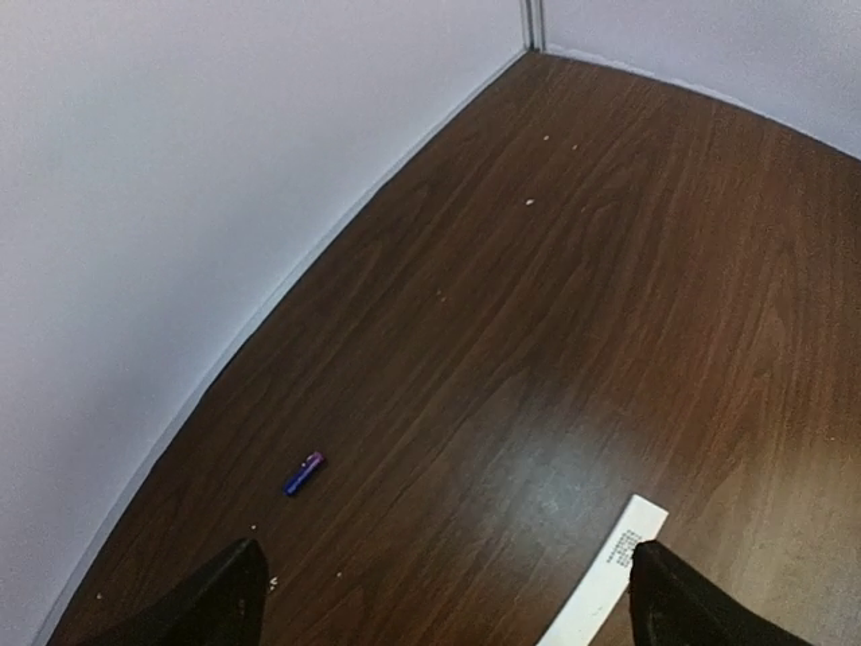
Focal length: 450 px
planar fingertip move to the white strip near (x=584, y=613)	right: 9 cm, down: 18 cm
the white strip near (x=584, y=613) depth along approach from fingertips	9 cm
